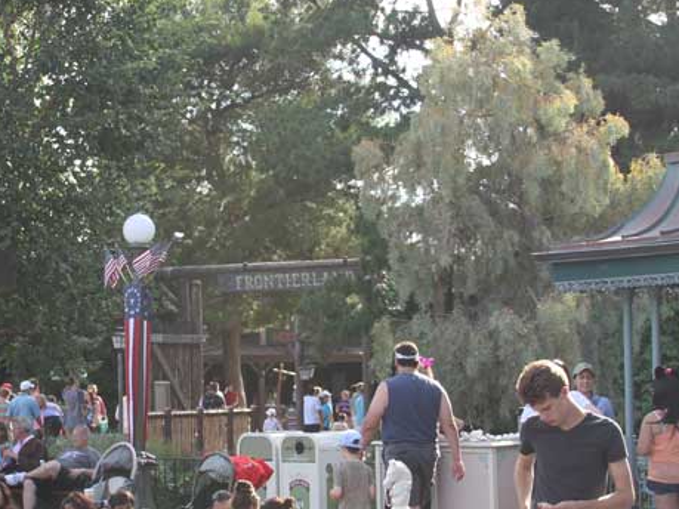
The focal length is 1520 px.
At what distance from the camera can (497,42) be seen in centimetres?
2947

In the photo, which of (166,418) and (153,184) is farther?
(153,184)

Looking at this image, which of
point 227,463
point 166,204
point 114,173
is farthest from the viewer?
point 166,204

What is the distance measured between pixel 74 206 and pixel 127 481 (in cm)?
1160

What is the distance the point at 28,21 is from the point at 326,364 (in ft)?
111

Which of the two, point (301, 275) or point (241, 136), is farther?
point (241, 136)

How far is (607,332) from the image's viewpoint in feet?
92.8

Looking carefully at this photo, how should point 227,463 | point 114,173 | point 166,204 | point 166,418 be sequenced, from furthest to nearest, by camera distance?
point 166,204 > point 114,173 > point 166,418 > point 227,463

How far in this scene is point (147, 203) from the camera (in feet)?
91.5

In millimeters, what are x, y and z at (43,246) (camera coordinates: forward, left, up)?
(26135, 5108, 146)

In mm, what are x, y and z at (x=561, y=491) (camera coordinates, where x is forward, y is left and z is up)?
(7091, -1028, -1101)

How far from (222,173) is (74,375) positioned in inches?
639

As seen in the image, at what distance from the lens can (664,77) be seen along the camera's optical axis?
32.6 m

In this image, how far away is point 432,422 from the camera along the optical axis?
41.4 feet

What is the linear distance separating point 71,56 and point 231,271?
17.6ft

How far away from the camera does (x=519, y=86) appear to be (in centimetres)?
2908

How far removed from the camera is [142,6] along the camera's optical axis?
26.6 m

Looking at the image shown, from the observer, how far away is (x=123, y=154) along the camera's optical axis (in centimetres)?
2681

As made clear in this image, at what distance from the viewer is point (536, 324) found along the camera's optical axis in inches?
1094

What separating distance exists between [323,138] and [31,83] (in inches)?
522

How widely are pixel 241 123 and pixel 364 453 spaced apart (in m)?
30.6

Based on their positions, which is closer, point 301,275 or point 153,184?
point 301,275

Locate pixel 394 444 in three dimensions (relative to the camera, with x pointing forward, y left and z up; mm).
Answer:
(12562, -452, -1568)
